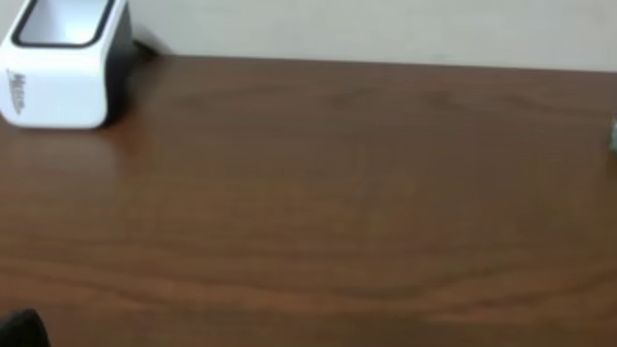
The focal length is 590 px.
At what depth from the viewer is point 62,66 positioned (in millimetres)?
457

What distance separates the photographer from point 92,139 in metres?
0.477

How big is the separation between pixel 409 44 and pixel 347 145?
18.0 cm

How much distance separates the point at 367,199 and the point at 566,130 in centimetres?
20.5

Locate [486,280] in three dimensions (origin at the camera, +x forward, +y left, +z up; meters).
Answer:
(0.347, -0.105, -0.062)

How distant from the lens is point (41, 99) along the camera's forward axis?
1.543ft

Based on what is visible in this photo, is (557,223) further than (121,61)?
No

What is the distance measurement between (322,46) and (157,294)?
13.58 inches

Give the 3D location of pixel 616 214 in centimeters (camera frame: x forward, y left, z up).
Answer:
(39.8, -21.2, -2.8)

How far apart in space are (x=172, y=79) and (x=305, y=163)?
0.636 ft

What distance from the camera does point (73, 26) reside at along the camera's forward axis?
1.592ft

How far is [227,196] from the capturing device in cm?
41.5

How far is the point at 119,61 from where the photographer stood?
1.668 feet

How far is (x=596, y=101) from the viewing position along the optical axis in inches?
21.31

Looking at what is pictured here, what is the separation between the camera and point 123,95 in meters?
0.532

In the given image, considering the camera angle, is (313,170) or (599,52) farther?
(599,52)

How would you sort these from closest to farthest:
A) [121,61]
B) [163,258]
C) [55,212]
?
1. [163,258]
2. [55,212]
3. [121,61]

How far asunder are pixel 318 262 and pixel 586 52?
398mm

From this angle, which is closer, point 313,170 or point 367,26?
point 313,170

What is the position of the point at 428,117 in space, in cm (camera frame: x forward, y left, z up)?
(51.0, -10.5, 4.9)

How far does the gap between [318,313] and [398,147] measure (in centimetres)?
18.4

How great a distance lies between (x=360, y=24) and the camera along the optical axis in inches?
23.10

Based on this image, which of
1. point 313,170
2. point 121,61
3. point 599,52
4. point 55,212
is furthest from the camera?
point 599,52
